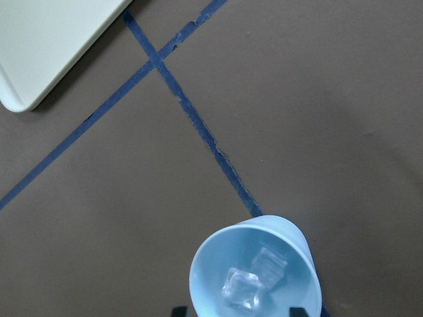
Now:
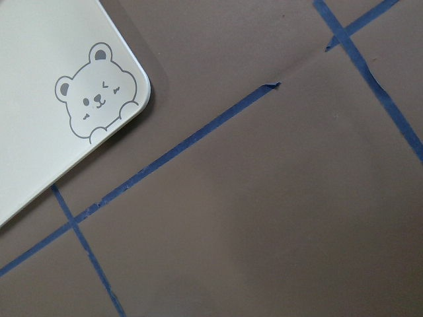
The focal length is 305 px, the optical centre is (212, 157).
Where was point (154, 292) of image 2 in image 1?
[290, 136]
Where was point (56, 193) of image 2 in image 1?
[129, 22]
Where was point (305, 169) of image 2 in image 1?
out of view
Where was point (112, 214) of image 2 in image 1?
[216, 31]
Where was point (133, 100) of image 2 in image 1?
out of view
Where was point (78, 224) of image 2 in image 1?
[164, 61]
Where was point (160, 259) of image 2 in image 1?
[300, 79]
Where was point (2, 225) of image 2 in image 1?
[53, 86]
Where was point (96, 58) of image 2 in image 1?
out of view
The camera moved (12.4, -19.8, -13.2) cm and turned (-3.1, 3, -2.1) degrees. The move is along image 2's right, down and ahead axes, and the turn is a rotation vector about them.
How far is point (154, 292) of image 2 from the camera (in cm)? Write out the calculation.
Same point in image 1: (290, 136)
Lens distortion: small
With the camera's turn undone = (290, 136) rotated by (3.1, -3, 2.1) degrees = (275, 122)
Shift in y = 122 - 292 = -170 px
Pixels from centre = 122 - 157 = -35 px
Depth = (focal length * move down - pixels from centre * move ahead) / shift = (305 * (-19.8) - (-35) * (-13.2)) / (-170) = (-6039 - 462) / (-170) = -6501 / (-170) = 38.2 cm
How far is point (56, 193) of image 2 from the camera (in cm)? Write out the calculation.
Same point in image 1: (129, 22)
Lens distortion: small
With the camera's turn undone = (129, 22) rotated by (3.1, -3, 2.1) degrees = (115, -4)
Shift in y = -4 - 193 = -197 px
Pixels from centre = -4 - 157 = -161 px
Depth = (focal length * move down - pixels from centre * move ahead) / shift = (305 * (-19.8) - (-161) * (-13.2)) / (-197) = (-6039 - 2125.2) / (-197) = -8164.2 / (-197) = 41.4 cm
